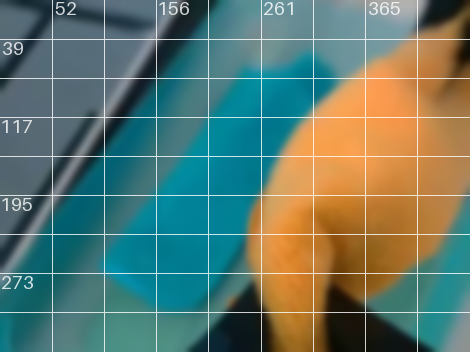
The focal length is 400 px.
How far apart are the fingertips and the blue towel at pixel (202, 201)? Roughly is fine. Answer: approx 134mm
